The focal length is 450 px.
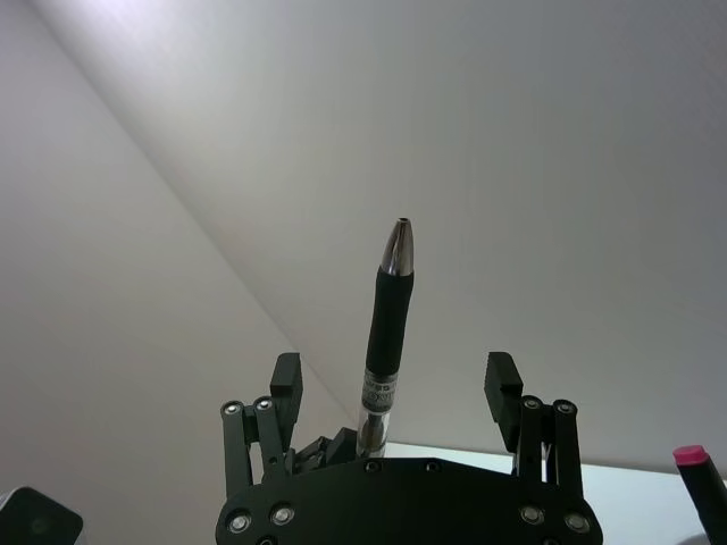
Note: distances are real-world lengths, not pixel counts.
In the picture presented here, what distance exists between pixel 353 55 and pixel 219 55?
22.7cm

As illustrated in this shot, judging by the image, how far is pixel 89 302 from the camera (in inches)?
31.60

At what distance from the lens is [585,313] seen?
369mm

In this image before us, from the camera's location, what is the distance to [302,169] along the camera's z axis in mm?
547

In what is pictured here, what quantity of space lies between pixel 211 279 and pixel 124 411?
287 mm

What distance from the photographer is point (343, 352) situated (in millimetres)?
787

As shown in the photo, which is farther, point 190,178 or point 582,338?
point 190,178

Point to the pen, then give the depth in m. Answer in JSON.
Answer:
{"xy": [386, 329], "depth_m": 0.153}

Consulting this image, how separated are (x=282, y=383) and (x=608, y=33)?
254mm

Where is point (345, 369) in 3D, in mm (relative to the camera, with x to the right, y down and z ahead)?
(-37, 180, 829)

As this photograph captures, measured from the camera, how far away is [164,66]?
642mm

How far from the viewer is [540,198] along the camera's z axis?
337 millimetres

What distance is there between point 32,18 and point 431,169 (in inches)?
37.36

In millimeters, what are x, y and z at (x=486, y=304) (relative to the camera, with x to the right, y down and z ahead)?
(122, 33, 452)

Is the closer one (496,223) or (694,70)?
(694,70)

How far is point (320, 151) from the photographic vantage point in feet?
1.647

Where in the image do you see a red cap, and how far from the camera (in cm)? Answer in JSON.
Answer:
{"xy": [695, 459], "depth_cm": 20.6}

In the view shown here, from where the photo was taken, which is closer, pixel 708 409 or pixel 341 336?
pixel 708 409

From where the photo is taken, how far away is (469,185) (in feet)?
1.243
